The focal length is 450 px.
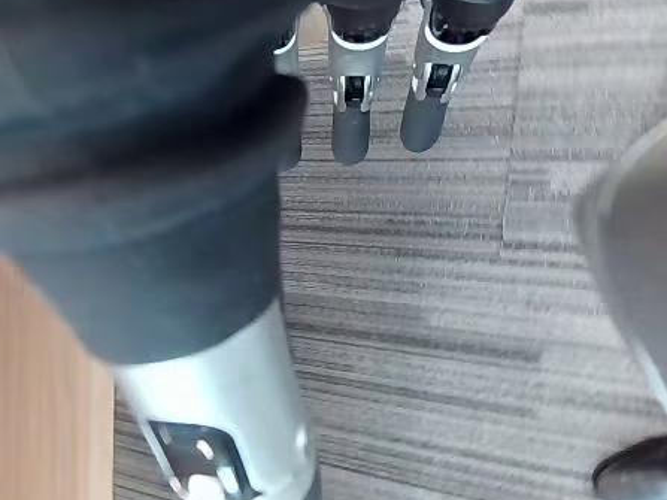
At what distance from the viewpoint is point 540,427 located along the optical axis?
21.88 inches

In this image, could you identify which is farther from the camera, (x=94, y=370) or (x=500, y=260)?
(x=94, y=370)

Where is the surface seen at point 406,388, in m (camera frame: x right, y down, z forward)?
(0.095, 0.183, 0.600)

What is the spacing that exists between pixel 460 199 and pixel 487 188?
0.033m

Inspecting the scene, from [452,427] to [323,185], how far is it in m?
0.360

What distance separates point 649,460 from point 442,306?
10.59 inches

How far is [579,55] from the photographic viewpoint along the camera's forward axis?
1.749 ft

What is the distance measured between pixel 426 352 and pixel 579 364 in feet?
0.562

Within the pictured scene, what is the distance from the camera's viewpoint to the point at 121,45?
0.035m

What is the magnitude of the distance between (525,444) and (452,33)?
568 mm

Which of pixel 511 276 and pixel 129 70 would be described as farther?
pixel 511 276

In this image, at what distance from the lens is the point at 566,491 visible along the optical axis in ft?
1.805

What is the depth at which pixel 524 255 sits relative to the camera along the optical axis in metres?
0.557

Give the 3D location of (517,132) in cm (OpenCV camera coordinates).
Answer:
(21.5, -13.9, 55.7)

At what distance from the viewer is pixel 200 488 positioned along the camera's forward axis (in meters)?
0.061

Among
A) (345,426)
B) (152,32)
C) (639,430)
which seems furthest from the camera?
(345,426)

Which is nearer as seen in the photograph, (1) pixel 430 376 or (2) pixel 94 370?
(1) pixel 430 376

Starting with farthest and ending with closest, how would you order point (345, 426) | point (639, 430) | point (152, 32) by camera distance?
point (345, 426)
point (639, 430)
point (152, 32)

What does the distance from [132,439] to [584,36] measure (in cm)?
85.8

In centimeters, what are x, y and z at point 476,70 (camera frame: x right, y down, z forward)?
(17.2, -21.7, 56.8)

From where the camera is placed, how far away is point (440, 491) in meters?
0.591

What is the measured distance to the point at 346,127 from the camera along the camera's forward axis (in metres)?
0.180

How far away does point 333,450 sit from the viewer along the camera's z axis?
632mm
